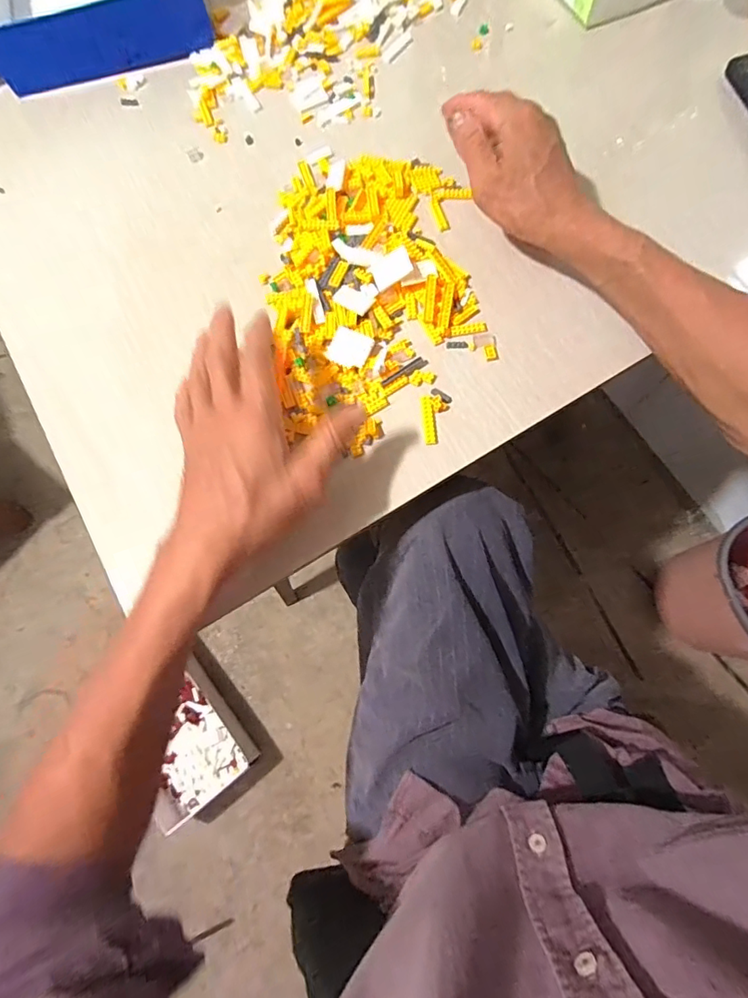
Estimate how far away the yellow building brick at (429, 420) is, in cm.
38.3
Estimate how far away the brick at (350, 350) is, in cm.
39.4
